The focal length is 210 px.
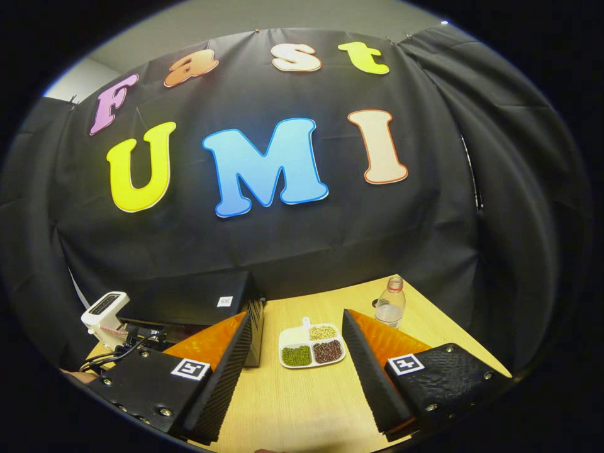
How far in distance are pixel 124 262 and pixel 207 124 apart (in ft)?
2.056

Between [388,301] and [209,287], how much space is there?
0.424 meters

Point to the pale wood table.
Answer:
[290,402]

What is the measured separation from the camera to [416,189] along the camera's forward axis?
2.161 ft

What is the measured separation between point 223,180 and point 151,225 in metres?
0.306

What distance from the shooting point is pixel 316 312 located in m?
0.580

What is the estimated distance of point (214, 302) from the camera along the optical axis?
1.264 feet

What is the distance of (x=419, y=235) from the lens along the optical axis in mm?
696

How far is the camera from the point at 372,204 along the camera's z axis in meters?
0.644

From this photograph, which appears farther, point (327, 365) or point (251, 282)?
point (251, 282)

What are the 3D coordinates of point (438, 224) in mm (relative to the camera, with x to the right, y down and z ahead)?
(551, -14, 683)

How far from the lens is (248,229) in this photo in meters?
0.602

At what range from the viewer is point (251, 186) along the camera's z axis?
57.2cm

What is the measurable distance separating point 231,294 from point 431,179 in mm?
813

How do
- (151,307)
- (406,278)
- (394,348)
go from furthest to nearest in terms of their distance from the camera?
(406,278)
(151,307)
(394,348)

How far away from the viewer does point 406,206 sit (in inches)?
26.16

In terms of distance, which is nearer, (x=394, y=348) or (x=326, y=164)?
(x=394, y=348)

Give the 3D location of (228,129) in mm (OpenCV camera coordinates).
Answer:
(-222, -342, 531)
